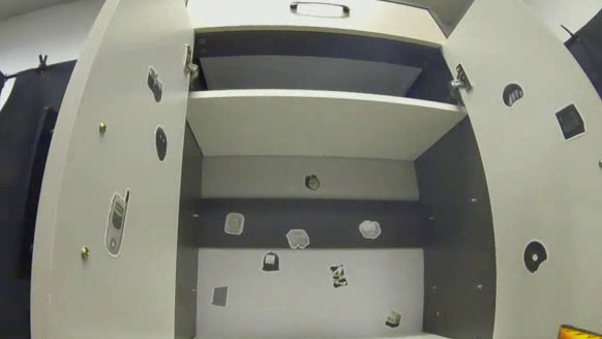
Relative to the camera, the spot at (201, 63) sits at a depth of 693 mm.
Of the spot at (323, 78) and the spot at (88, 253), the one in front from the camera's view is the spot at (88, 253).
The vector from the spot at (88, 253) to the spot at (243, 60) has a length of 624 mm.
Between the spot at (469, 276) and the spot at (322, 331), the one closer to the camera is the spot at (469, 276).
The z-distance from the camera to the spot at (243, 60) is 698 mm.
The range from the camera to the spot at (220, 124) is 630 mm.
